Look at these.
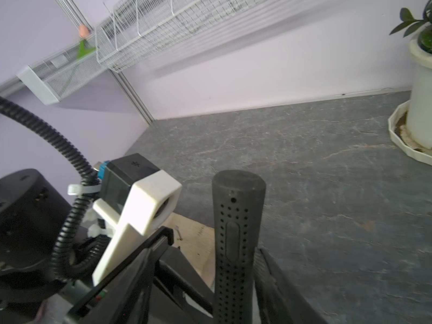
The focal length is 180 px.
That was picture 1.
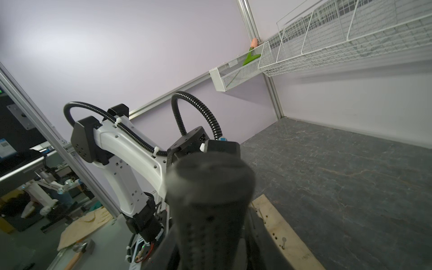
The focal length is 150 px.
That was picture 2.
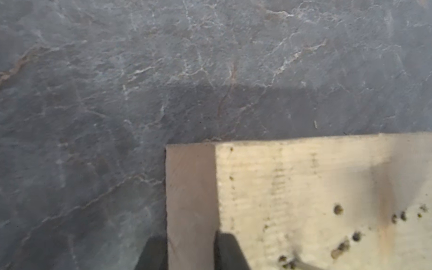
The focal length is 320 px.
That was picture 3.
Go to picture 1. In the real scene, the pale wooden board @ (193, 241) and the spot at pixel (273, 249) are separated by 0.132 m, point to point.
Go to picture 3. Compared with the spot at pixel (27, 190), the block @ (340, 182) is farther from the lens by 0.029 m.
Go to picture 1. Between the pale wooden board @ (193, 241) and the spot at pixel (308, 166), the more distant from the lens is the spot at pixel (308, 166).
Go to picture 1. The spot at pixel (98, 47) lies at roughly 0.557 m from the camera.
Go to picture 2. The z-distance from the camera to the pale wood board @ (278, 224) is 0.332 m.
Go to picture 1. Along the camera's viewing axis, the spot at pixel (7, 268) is 0.106 m out.
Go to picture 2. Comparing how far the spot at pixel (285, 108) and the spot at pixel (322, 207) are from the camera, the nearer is the spot at pixel (322, 207).
